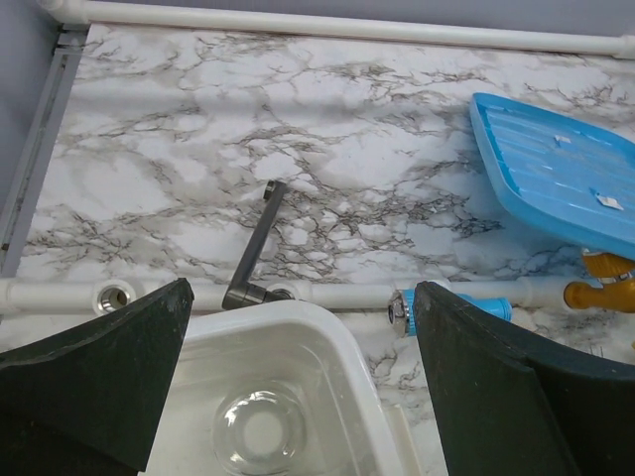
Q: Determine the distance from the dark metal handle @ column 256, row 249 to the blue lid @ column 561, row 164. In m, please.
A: Around 0.341 meters
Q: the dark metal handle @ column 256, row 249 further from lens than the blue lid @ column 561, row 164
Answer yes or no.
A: No
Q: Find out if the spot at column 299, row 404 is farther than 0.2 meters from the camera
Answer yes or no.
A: Yes
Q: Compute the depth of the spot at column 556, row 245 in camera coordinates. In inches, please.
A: Around 18.8 inches
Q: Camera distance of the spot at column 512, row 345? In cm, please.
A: Around 8.3 centimeters
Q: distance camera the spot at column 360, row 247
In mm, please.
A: Around 448 millimeters
